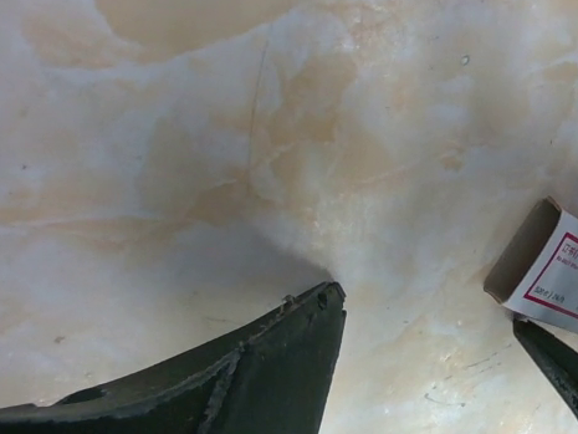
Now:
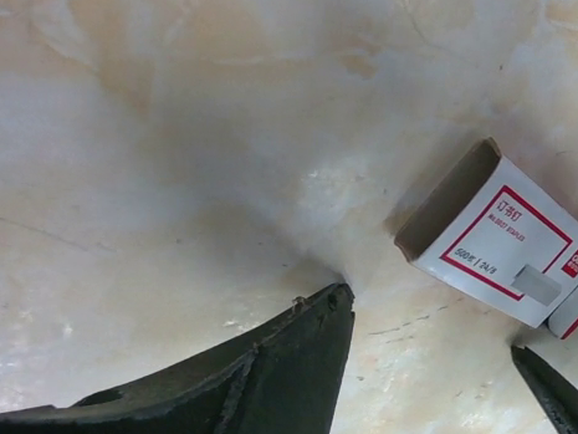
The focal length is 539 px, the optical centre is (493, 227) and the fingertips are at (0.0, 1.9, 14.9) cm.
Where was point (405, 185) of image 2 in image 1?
[488, 244]
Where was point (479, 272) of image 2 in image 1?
[552, 303]
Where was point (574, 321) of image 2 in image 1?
out of view
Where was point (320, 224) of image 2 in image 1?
[429, 286]
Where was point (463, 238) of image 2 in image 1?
[539, 278]
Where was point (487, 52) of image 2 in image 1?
[541, 133]
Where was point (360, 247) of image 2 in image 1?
[458, 298]
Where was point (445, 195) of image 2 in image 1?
[519, 246]
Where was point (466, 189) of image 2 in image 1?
[537, 240]
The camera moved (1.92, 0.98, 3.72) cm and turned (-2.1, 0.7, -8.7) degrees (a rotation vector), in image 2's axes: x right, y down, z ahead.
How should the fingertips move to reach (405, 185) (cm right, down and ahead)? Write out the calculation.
Match in image 1: (488, 244)
Lens distortion: small
Corrected for the turn = (488, 244) rotated by (2.1, -0.7, 8.7) degrees = (480, 223)
Disparity in x = 480 - 405 = 75 px
Pixels from centre = 480 - 493 = -13 px
Depth = (focal length · move right - pixels from centre · move ahead) / disparity = (539 · 1.92 - (-13) · 3.72) / 75 = (1034.88 - (-48.36)) / 75 = 1083.24 / 75 = 14.4 cm
Right of the camera = (x - centre x) · depth / focal length = (405 - 493) · 14.4 / 539 = -2.4 cm
Down from the camera = (y - centre y) · depth / focal length = (185 - 227) · 14.4 / 539 = -1.1 cm
Offset = (right, down, depth) - fingertips = (-2.4, -1.1, 14.4) - (0.0, 1.9, 14.9) = (-2.4, -3.0, -0.5) cm
Is that point where the fingertips would close? no
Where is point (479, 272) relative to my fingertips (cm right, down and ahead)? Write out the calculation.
Match in image 1: (552, 303)
Lens distortion: small
Corrected for the turn = (552, 303) rotated by (2.1, -0.7, 8.7) degrees = (535, 290)
Disparity in x = 535 - 479 = 56 px
Pixels from centre = 535 - 493 = 42 px
Depth = (focal length · move right - pixels from centre · move ahead) / disparity = (539 · 1.92 - 42 · 3.72) / 56 = (1034.88 - 156.24) / 56 = 878.64 / 56 = 15.7 cm
Right of the camera = (x - centre x) · depth / focal length = (479 - 493) · 15.7 / 539 = -0.4 cm
Down from the camera = (y - centre y) · depth / focal length = (272 - 227) · 15.7 / 539 = 1.3 cm
Offset = (right, down, depth) - fingertips = (-0.4, 1.3, 15.7) - (0.0, 1.9, 14.9) = (-0.4, -0.6, 0.8) cm
Is that point where the fingertips would close? maybe
